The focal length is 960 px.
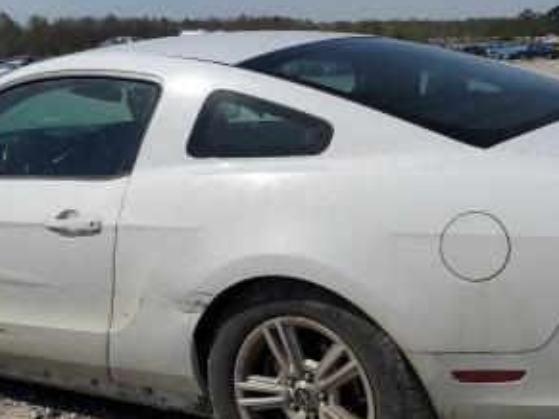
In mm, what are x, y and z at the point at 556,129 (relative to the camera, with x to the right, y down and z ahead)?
(885, -253, 3132)

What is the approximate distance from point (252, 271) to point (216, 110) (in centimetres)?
64

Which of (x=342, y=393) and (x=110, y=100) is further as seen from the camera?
(x=110, y=100)

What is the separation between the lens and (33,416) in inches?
161

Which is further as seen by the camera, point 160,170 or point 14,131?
point 14,131

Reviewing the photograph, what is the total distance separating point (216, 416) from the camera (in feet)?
10.9

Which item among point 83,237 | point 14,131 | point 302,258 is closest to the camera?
point 302,258

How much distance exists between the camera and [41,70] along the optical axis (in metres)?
3.94

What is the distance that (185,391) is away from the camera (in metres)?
3.42

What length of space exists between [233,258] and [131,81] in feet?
3.06

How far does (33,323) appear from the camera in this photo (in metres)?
3.70

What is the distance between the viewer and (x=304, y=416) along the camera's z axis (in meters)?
3.09

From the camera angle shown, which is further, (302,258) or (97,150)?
(97,150)

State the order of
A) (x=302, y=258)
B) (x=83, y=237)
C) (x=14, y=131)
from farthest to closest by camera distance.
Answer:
(x=14, y=131) > (x=83, y=237) > (x=302, y=258)

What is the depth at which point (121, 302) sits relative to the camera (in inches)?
135

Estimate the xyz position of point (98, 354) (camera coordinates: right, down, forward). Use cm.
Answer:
(-67, 54, 356)

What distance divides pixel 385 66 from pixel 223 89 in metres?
0.66

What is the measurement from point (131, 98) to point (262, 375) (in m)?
1.17

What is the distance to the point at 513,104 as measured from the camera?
3.47m

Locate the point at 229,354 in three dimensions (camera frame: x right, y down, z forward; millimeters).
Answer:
(-167, 484, 3191)

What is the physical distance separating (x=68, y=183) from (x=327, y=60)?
1071mm

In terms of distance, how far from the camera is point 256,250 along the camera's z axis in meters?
3.05

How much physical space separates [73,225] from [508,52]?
257ft
